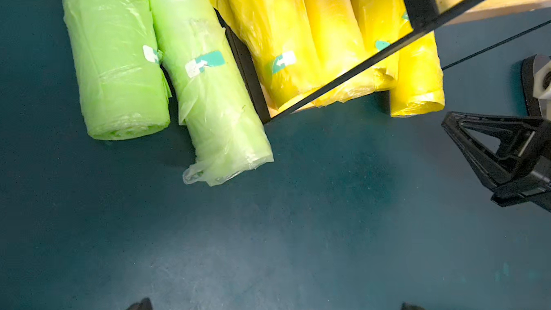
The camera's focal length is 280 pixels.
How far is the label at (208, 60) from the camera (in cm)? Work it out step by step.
Actual span ≈ 2.7 cm
Endpoints: (186, 71), (222, 55)
Span in pixels = √((222 − 186)² + (71 − 55)²) = 39 px
Depth = focal length × actual span ÷ span in pixels = 280 × 2.7 ÷ 39 = 19.4 cm
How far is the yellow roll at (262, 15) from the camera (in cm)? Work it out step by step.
Actual span ≈ 6.0 cm
Endpoints: (232, 28), (302, 0)
Span in pixels = √((302 − 232)² + (28 − 0)²) = 75 px
Depth = focal length × actual span ÷ span in pixels = 280 × 6.0 ÷ 75 = 22.4 cm
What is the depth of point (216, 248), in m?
0.231
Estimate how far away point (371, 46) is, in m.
0.271
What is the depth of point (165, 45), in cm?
19.8
